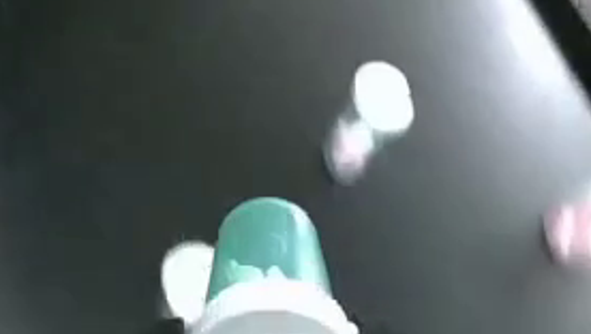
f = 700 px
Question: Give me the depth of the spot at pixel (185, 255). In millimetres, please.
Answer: 281 mm

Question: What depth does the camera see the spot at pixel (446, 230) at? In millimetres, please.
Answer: 377 mm

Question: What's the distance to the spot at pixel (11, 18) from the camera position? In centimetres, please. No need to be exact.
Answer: 37 cm

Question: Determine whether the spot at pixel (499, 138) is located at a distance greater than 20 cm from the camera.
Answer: Yes

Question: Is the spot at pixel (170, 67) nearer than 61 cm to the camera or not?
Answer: Yes

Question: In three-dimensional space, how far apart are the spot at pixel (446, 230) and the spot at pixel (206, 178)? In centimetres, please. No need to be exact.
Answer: 13 cm

